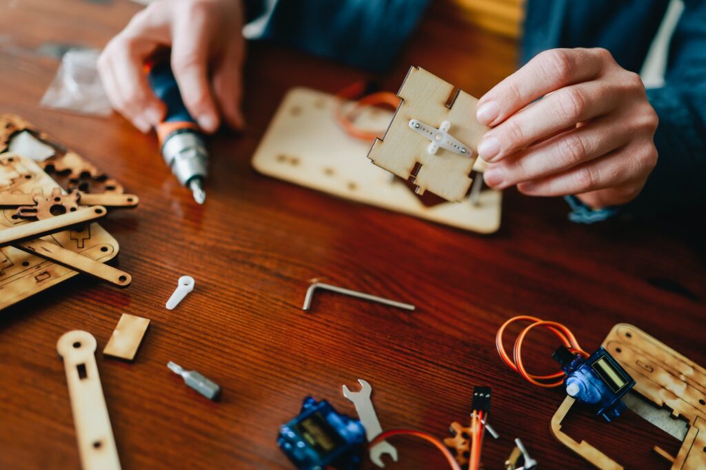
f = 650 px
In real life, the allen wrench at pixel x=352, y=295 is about 5.5 cm long.
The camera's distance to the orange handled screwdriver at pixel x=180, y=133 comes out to 35.7 cm.
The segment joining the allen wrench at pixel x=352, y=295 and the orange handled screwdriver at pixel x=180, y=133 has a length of 13.2 cm.
